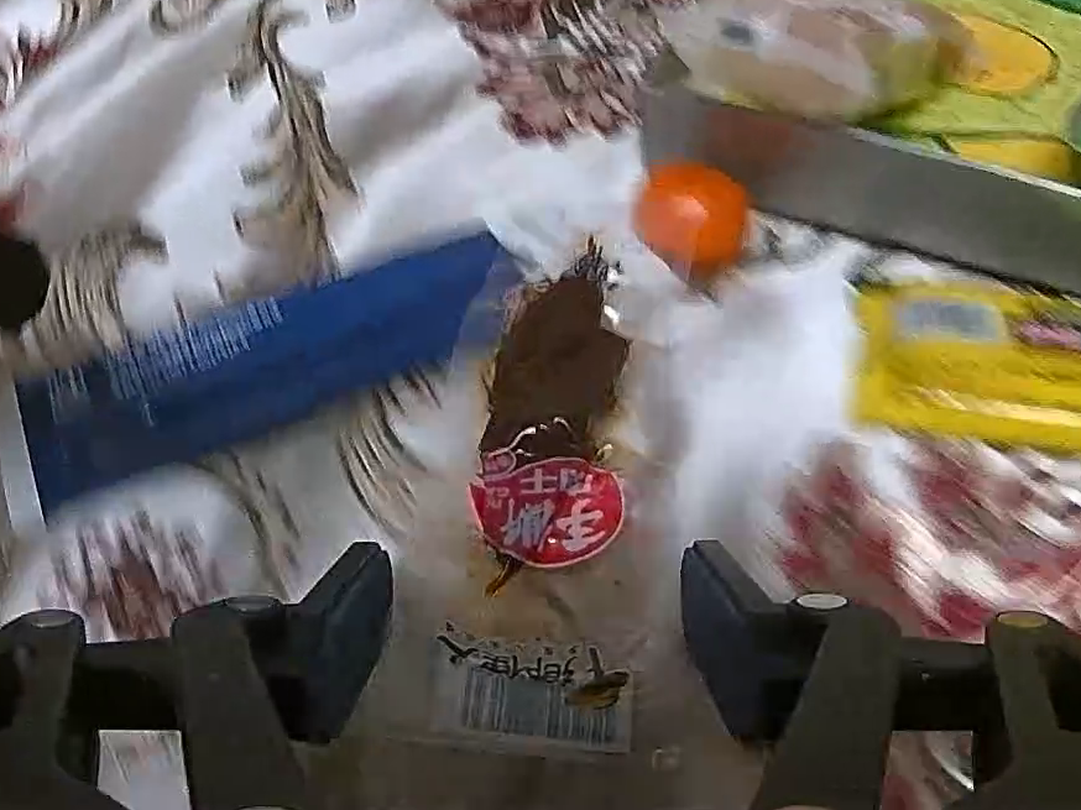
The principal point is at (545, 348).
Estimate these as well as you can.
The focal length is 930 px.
What are the camera-frame x, y, z coordinates of the orange ball, in mm? The axes are x right, y down, z forward.
Answer:
[43, -36, 248]
Can you work out the 3D position of the red label relative to the camera? Please use x right, y down, z forward and give the numbers in mm.
Answer:
[2, 28, 147]
